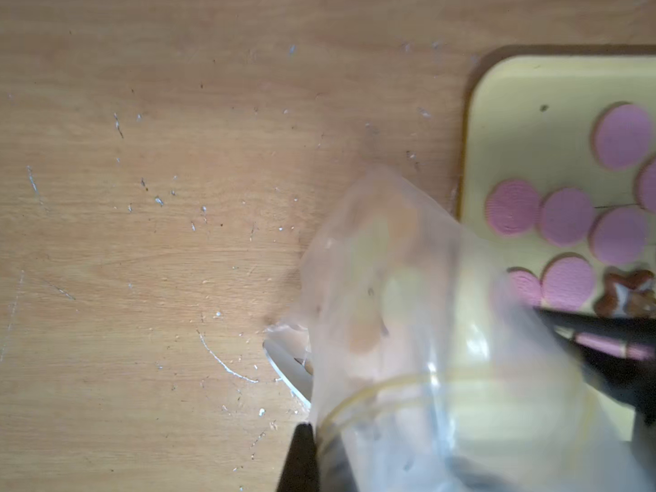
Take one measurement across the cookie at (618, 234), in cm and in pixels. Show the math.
Physical size ≈ 4.6 cm
Edges: (615, 207), (623, 265)
Size in the image = √((623 − 615)² + (265 − 207)²) = 59 px
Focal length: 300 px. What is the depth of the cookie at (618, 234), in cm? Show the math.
Distance from the camera = focal length × physical size / size in the image = 300 × 4.6 / 59 = 23.4 cm
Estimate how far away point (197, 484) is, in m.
0.287
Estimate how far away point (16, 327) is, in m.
0.260
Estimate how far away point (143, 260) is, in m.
0.252
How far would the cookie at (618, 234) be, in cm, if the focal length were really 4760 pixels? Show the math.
Distance from the camera = focal length × physical size / size in the image = 4760 × 4.6 / 59 = 371.1 cm
